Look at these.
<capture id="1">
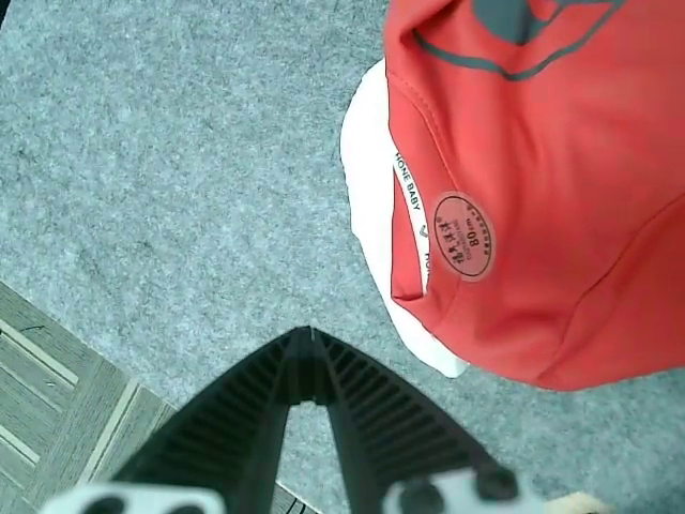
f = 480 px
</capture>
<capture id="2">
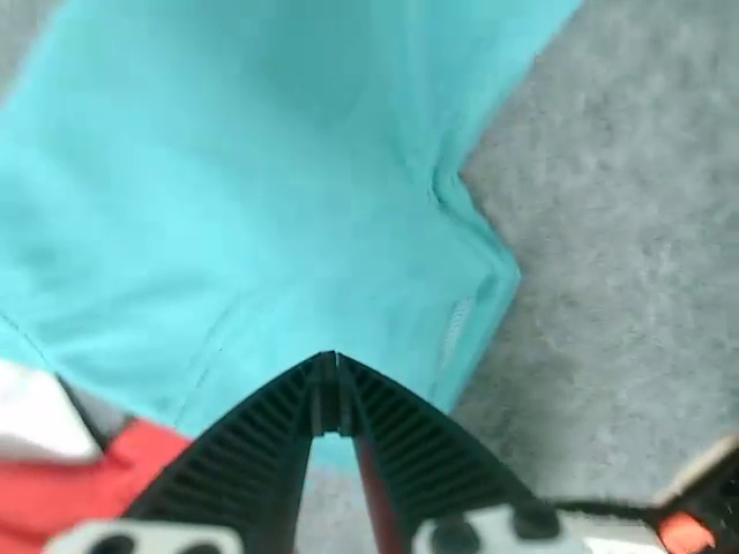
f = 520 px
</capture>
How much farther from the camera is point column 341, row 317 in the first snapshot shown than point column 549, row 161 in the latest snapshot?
6.8 cm.
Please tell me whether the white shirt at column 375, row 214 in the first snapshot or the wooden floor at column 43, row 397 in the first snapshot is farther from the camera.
The wooden floor.
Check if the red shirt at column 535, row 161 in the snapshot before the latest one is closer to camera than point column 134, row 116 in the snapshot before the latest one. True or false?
True.
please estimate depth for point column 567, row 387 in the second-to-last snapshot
~21.8 cm.
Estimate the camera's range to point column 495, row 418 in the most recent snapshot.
~23.3 cm.
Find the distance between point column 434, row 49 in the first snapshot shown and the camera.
~20.9 cm.
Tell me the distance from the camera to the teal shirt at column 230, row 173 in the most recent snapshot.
~20.1 cm.
